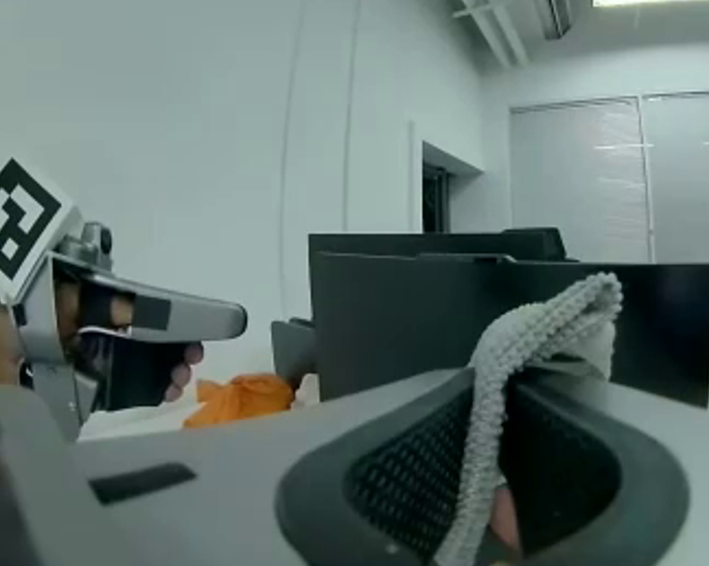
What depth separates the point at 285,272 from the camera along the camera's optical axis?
4.064 feet

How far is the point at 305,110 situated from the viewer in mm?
1209

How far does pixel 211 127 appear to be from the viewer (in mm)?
969

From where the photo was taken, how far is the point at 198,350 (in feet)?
0.806

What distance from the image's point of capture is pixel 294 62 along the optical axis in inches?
44.36

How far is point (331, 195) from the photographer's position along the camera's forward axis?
1.366m

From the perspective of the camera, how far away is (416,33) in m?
1.702

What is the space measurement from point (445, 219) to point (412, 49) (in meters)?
1.555

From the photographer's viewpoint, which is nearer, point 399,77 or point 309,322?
point 309,322

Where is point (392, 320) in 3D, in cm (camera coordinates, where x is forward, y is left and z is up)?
(44.8, -4.8, -4.9)

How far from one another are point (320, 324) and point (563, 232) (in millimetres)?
2532

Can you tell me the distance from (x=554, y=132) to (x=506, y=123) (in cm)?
45.8

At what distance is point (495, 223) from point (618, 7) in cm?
238.3

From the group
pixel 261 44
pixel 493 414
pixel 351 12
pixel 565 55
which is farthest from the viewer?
pixel 565 55

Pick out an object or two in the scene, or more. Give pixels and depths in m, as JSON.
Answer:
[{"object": "cloth", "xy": [495, 414], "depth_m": 0.087}]

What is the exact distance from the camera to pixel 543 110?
2.271 metres

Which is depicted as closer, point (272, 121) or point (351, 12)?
point (272, 121)

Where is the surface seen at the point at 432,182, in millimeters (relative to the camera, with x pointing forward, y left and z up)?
(2670, -621, 839)
